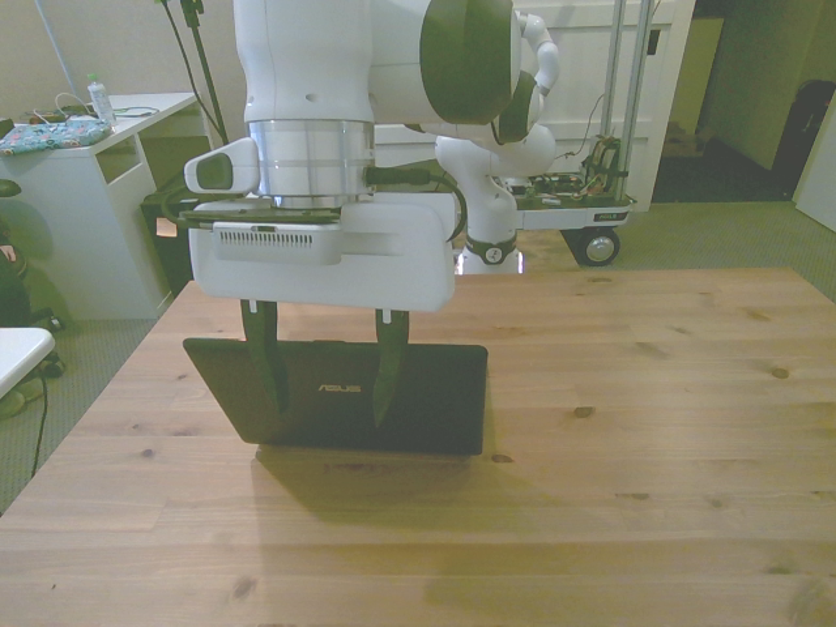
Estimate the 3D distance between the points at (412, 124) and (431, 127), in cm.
3.0
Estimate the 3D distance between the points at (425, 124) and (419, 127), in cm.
1.2
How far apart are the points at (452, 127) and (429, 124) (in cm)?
3.7
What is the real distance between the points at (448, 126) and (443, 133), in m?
0.025
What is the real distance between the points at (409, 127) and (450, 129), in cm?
6.6
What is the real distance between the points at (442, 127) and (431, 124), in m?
0.016
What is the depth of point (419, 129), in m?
0.781
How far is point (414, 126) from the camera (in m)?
0.772
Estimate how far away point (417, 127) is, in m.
0.775
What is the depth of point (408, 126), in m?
0.778
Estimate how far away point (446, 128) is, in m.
0.758
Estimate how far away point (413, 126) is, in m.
0.773
